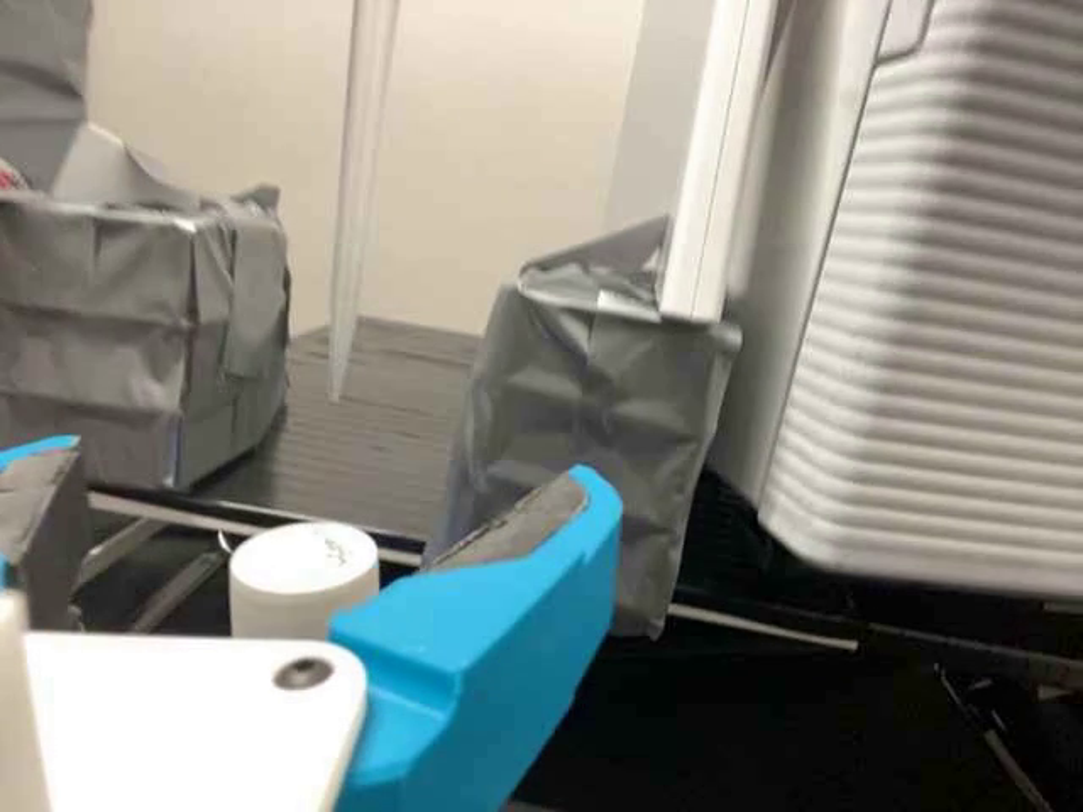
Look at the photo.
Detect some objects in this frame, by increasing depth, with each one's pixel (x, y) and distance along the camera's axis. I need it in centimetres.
white ribbed plastic case: [929, 428], 23.4 cm
white plastic strip: [738, 53], 24.1 cm
white plastic strip: [374, 22], 24.6 cm
gray duct tape box: [577, 362], 25.5 cm
gray duct tape box: [43, 43], 28.8 cm
gray duct tape box: [156, 339], 29.4 cm

